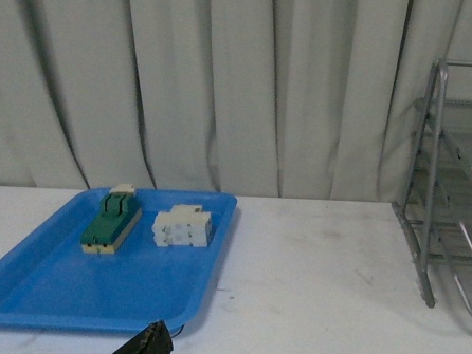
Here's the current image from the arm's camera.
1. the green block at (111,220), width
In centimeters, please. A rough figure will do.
about 6 centimeters
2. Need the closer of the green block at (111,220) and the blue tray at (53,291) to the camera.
the blue tray
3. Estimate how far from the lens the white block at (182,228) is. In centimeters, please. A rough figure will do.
about 59 centimeters
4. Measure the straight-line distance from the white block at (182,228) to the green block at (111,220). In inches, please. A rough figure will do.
about 4 inches
